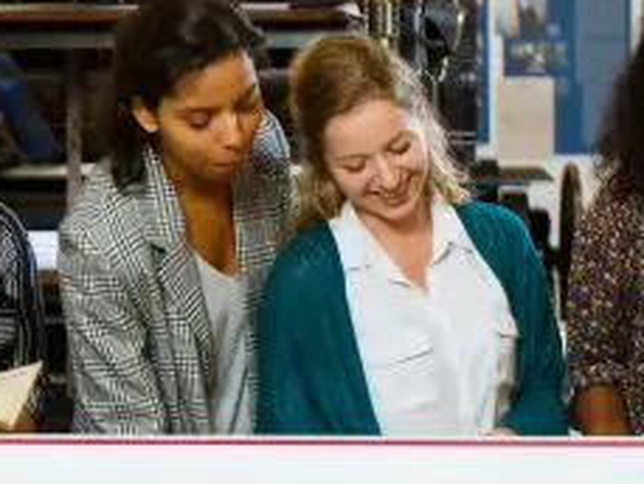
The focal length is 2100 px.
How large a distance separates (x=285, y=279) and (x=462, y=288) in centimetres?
22

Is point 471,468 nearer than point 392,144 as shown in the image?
Yes

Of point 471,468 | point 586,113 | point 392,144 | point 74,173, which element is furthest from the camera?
point 586,113

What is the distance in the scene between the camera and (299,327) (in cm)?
255

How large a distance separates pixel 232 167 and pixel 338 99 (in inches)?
6.6

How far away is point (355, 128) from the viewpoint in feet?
8.47

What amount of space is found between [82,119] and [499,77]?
349cm

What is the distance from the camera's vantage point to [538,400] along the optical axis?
8.70 feet

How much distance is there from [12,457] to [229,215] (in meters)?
0.88

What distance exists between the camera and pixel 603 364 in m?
2.63

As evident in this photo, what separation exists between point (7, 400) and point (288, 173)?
80cm

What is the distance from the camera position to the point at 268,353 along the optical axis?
8.50 ft

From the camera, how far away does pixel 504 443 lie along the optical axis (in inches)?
76.4

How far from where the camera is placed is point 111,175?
8.86ft

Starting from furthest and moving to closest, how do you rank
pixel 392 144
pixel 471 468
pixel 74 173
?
pixel 74 173, pixel 392 144, pixel 471 468

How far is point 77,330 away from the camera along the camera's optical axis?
2.61m

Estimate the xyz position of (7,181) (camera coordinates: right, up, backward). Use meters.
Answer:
(-0.77, 0.15, -5.13)

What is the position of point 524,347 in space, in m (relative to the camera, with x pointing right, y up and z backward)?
(0.26, -0.13, -2.66)

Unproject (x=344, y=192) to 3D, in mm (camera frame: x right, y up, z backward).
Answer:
(29, 62, -2667)

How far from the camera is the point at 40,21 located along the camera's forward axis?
443 centimetres

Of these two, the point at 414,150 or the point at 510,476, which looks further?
the point at 414,150

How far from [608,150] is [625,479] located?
0.85 m

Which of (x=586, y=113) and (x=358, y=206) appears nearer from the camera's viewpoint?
(x=358, y=206)
